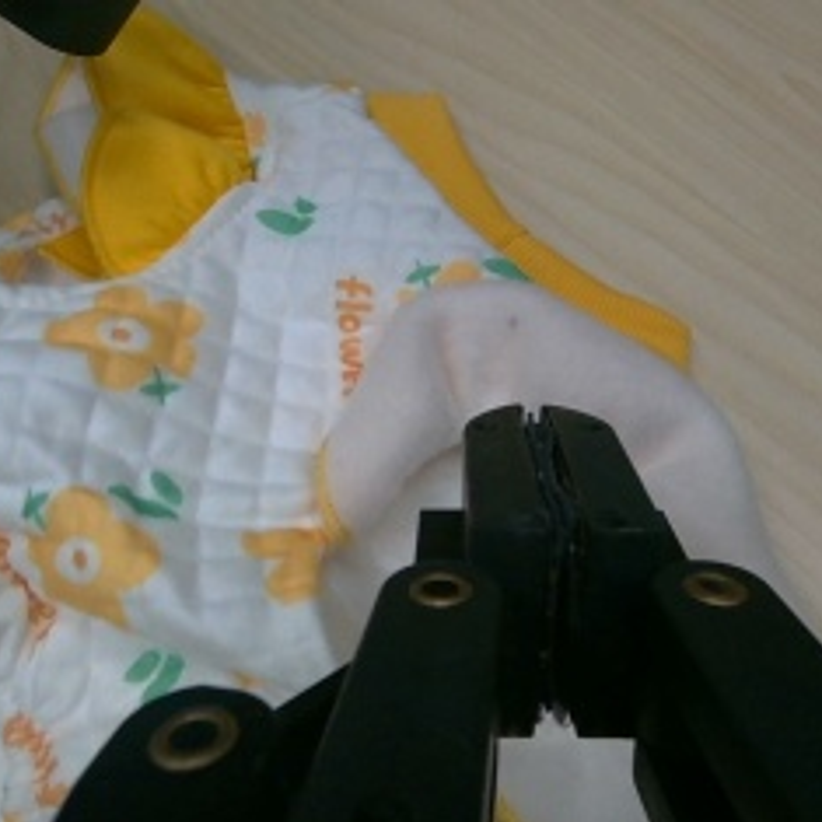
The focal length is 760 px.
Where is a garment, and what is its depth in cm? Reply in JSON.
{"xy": [19, 470], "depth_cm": 14.8}
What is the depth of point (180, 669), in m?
0.137
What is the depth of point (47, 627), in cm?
14.5
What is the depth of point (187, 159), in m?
0.187
